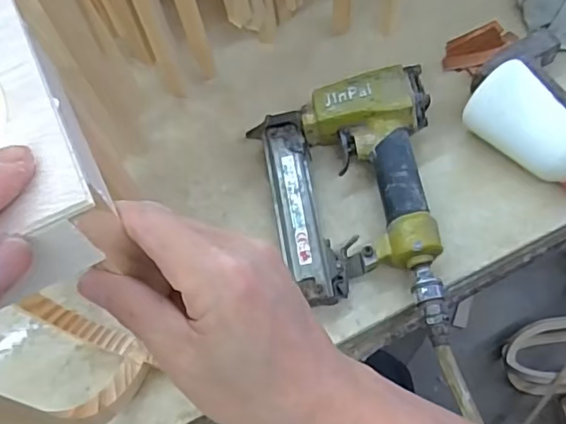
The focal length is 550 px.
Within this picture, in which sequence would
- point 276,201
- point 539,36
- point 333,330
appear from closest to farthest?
1. point 333,330
2. point 276,201
3. point 539,36

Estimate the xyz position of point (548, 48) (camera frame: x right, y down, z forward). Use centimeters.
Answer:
(24.5, -14.7, 50.8)

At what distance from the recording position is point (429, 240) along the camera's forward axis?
15.85 inches

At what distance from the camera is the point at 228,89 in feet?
1.804

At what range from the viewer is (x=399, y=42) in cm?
56.0

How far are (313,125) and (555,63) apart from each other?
0.247 m

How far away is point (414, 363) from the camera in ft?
3.483

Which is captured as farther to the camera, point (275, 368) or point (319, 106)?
point (319, 106)

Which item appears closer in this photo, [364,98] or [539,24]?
[364,98]

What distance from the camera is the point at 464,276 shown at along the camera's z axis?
1.411ft

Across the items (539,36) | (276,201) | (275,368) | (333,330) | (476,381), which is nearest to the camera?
(275,368)

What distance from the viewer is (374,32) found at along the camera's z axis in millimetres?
570

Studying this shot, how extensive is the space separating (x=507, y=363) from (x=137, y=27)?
84.5 centimetres

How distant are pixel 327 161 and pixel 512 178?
0.160 m

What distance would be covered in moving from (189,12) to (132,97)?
9.3 cm

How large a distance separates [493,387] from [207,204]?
80.7 cm

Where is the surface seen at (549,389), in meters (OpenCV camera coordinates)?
(0.468, 0.311, 0.895)

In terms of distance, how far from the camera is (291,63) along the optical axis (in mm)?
567

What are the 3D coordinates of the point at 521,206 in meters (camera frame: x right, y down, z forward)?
(0.201, -0.004, 0.449)

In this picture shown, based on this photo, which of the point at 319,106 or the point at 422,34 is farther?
the point at 422,34

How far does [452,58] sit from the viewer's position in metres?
0.539

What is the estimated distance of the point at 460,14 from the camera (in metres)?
0.567

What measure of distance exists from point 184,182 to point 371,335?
213 mm
